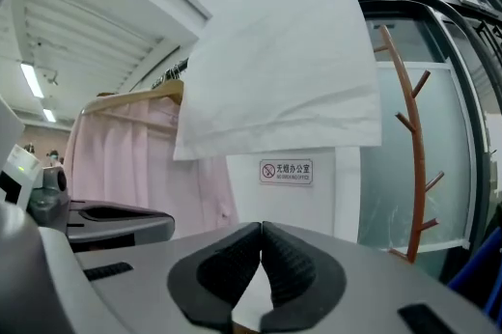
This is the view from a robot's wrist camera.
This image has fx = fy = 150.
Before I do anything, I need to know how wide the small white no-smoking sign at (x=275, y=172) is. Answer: 10.8 cm
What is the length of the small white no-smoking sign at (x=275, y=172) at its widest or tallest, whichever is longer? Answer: 23.9 cm
